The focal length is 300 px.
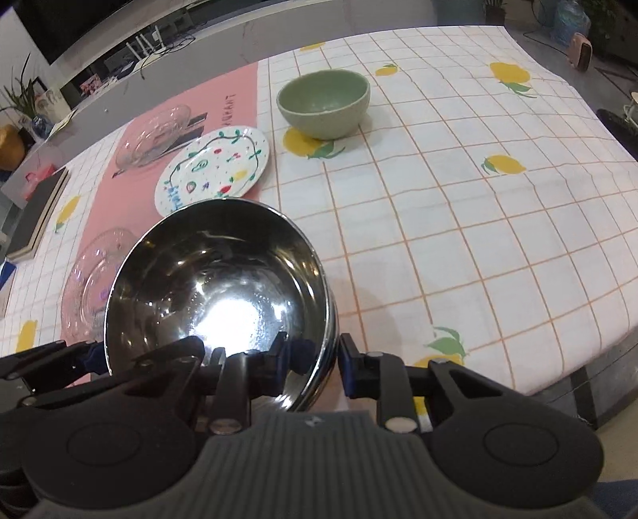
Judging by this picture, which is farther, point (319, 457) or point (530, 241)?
point (530, 241)

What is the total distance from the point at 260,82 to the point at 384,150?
0.274 metres

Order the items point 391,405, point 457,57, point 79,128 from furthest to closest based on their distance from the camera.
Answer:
point 79,128, point 457,57, point 391,405

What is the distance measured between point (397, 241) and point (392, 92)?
23.2cm

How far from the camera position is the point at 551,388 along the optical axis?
0.159 metres

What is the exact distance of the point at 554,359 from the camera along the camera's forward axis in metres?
0.163

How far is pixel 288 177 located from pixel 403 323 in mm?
183

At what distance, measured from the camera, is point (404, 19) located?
1.072m

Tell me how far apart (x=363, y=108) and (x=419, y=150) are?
7.1 centimetres

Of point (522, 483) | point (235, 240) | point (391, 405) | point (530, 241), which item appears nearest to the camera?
point (522, 483)

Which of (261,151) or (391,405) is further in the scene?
(261,151)

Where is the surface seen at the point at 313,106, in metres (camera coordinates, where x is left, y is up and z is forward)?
(0.001, 0.190, 0.312)

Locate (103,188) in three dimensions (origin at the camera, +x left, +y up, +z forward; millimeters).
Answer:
(347, 133, 390)

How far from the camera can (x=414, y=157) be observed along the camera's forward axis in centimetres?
27.3

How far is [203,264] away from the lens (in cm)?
16.2

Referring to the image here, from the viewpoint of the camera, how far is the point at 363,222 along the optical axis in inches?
9.88

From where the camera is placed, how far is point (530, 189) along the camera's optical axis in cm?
22.9

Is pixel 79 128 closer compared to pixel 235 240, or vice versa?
pixel 235 240

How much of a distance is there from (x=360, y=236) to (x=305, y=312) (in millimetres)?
114

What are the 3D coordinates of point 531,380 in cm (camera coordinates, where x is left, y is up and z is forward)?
(-15.6, -8.0, 16.2)

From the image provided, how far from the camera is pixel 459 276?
21.1cm

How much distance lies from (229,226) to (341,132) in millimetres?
194

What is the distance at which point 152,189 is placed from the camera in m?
0.343
